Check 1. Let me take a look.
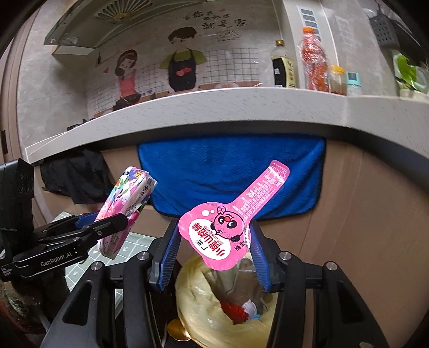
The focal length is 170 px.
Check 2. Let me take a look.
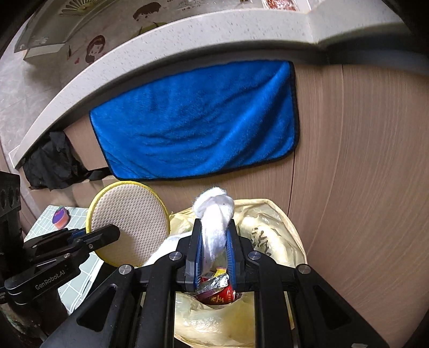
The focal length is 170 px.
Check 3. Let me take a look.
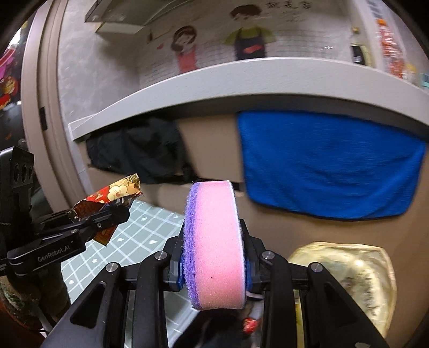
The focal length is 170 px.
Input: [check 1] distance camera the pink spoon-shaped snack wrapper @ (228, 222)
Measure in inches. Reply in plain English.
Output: Maybe 4.5 inches.
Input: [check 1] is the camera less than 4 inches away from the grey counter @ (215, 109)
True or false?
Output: false
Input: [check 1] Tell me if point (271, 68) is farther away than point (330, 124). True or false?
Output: true
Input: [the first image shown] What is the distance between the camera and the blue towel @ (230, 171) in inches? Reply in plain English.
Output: Roughly 11.3 inches.
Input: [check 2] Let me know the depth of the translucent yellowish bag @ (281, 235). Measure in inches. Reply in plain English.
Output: Its depth is about 9.1 inches.
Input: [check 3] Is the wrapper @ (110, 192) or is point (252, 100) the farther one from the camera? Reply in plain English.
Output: It would be point (252, 100).
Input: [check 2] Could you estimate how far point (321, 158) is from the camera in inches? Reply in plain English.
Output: It's roughly 9.1 inches from the lens.
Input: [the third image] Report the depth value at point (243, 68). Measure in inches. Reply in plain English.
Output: The camera is 7.4 inches from point (243, 68).
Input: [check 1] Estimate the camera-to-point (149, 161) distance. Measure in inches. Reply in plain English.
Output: Roughly 12.3 inches from the viewpoint.
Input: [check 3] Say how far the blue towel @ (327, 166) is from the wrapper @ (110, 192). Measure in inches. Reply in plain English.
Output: Somewhere around 11.3 inches.
